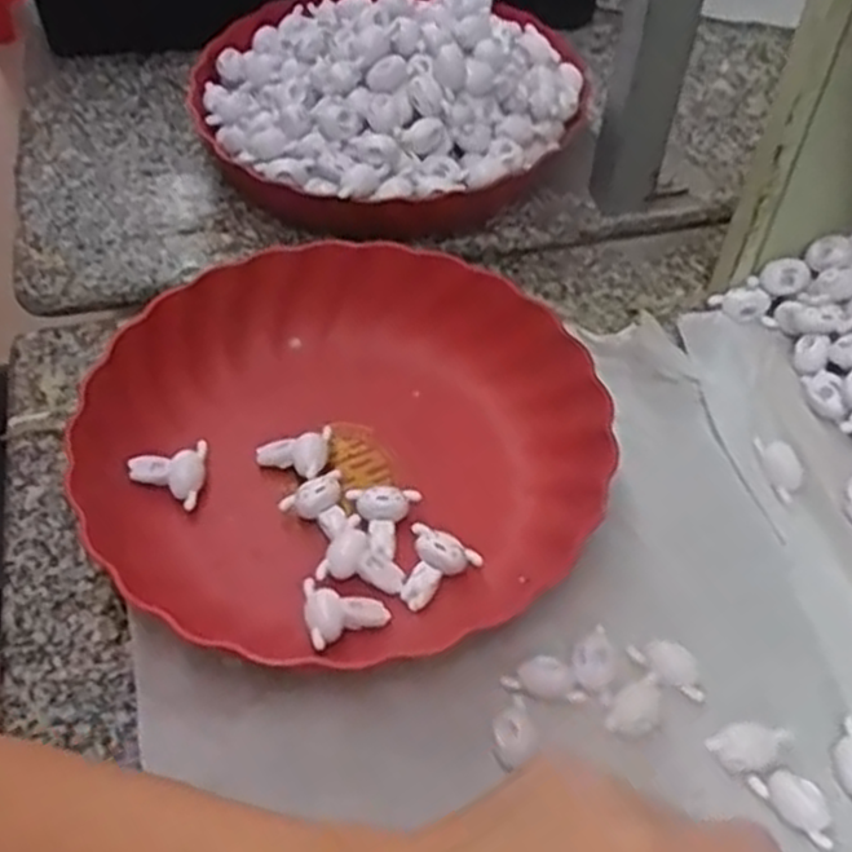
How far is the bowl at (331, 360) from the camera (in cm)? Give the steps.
Endpoints: (65, 454), (618, 454)
Real size ≈ 26.9 cm
Apparent size = 618 − 65 = 553 px
Focal length ≈ 960 px
Distance = focal length × real size ÷ apparent size = 960 × 26.9 ÷ 553 = 46.7 cm
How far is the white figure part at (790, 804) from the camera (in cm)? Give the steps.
Endpoints: (748, 776), (834, 845)
Real size ≈ 4.2 cm
Apparent size = √((834 − 748)² + (845 − 776)²) = 110 px
Distance = focal length × real size ÷ apparent size = 960 × 4.2 ÷ 110 = 36.7 cm
